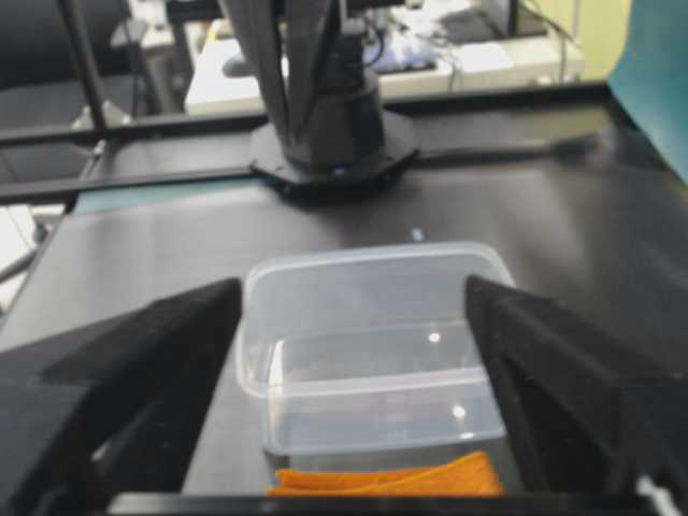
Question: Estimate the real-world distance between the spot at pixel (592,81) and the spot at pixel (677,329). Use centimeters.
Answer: 41.6 centimeters

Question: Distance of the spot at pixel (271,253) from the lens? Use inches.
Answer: 24.1 inches

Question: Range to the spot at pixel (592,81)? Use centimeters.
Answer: 83.3 centimeters

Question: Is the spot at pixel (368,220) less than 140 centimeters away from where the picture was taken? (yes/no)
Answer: Yes

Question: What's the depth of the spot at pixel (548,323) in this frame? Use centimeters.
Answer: 11.2 centimeters

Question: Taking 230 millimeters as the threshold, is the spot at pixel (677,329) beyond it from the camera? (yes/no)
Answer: Yes

